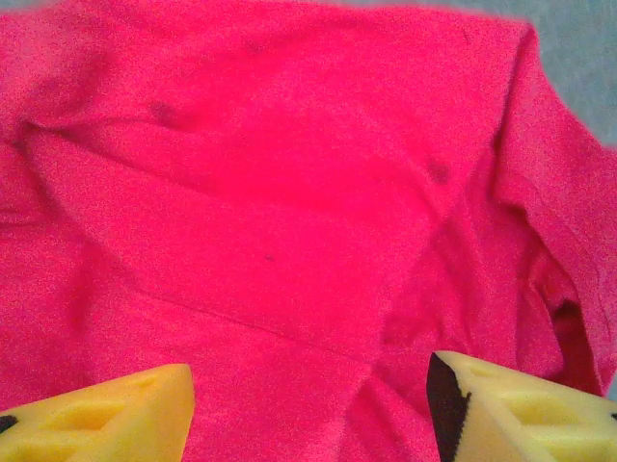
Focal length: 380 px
The range from the camera to the point at column 23, row 219 is 8.0 inches.
The scene depth at the point at column 307, row 45 is 9.7 inches.
Measured point to point, the point at column 371, row 394 and the point at column 307, row 45 are 9.0 inches apart.
Taking depth into account, the point at column 326, row 176 and the point at column 23, row 219 are 6.7 inches apart.
The distance from the camera to the point at column 326, row 176 is 9.3 inches.
Of the point at column 32, row 433 and the point at column 146, row 178, the lower depth value goes to the point at column 32, row 433.
From the lens, the point at column 355, row 221 is about 9.2 inches away.
